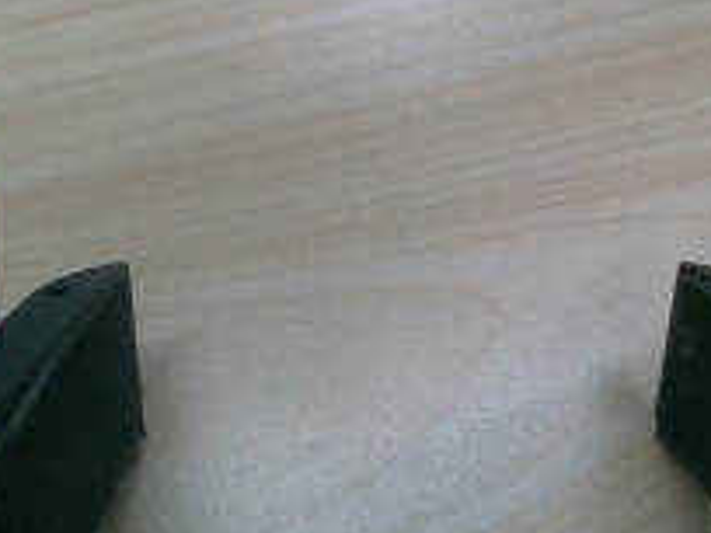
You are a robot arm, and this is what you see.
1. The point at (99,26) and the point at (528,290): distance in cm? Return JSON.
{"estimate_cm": 9.3}
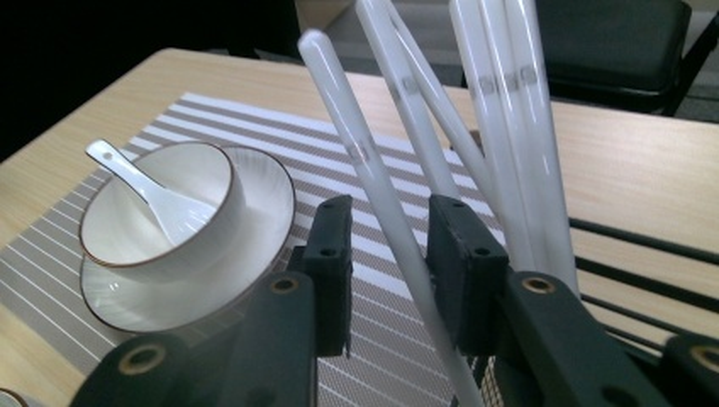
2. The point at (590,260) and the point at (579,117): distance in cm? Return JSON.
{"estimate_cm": 15.4}
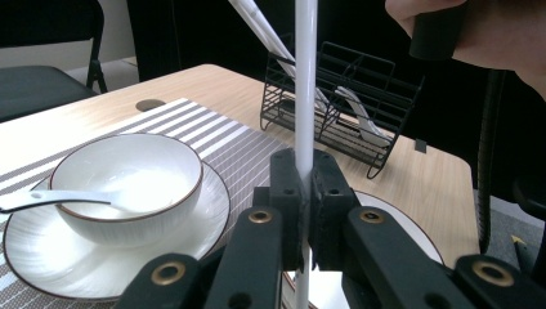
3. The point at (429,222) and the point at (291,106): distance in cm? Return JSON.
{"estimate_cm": 28.9}
